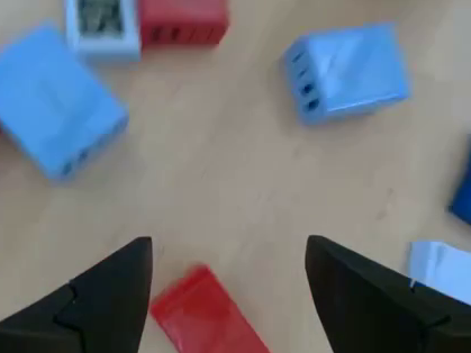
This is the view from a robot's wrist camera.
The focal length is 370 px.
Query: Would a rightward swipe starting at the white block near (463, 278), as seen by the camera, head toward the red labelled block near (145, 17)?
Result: no
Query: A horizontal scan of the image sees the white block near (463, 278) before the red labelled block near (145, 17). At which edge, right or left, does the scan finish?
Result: left
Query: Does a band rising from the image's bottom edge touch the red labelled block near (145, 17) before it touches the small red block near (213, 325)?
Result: no
